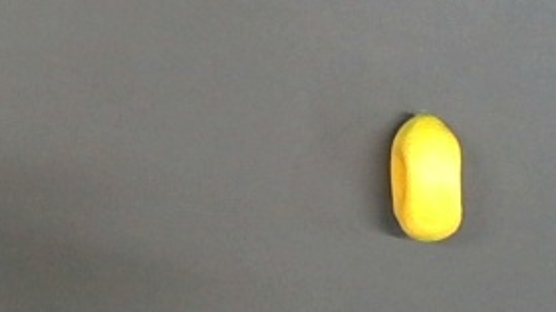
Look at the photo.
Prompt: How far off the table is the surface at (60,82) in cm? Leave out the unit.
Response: 0.0

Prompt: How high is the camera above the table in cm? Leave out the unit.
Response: 53.5

